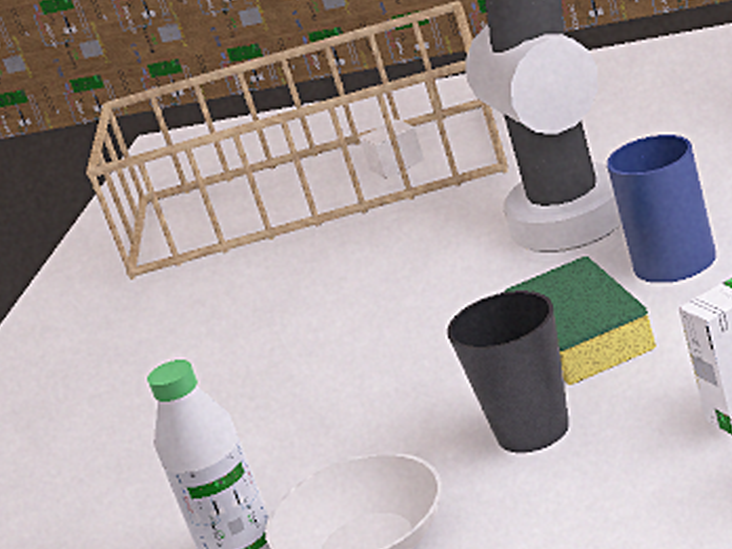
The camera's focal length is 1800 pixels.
farthest of the bottle at (209,476) and the block at (383,150): the block
spatial distance the block at (383,150) to the bottle at (209,476): 2.0 ft
the bowl at (356,516) camera distance: 4.1 ft
